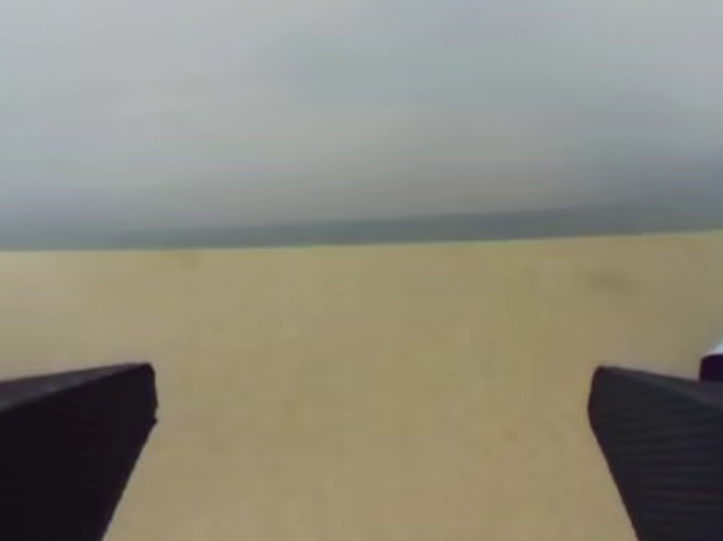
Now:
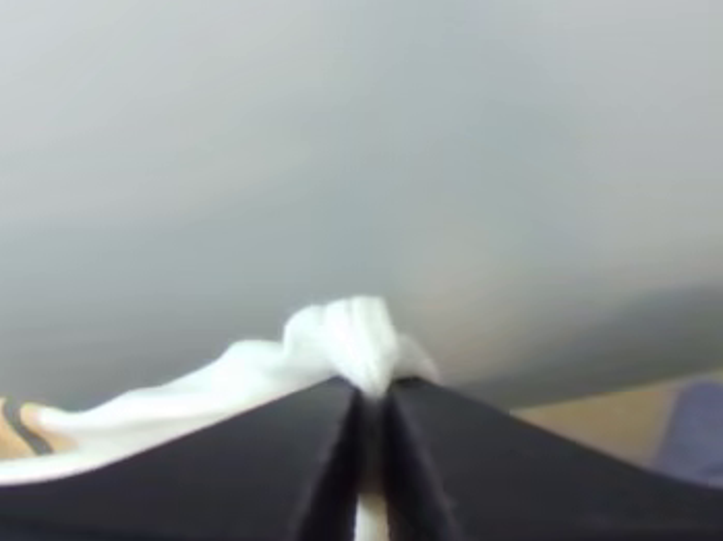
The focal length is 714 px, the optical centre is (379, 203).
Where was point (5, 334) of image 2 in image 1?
[48, 100]
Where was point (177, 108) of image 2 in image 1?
out of view
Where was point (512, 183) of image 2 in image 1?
out of view
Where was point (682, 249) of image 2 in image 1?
out of view
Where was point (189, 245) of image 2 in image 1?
out of view
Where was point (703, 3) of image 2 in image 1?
out of view
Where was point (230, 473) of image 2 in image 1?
on the gripper
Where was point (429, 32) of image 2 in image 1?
out of view
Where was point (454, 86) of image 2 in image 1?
out of view
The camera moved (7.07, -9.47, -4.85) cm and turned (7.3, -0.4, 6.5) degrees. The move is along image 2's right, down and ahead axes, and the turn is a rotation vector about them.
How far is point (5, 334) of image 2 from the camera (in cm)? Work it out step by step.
Match in image 1: (48, 100)
Lens distortion: too large to triangulate
Depth by eye ≈ 52.0 cm
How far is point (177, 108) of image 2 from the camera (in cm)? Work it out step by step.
Match in image 1: out of view, so can't triangulate
Depth by eye ≈ 40.8 cm
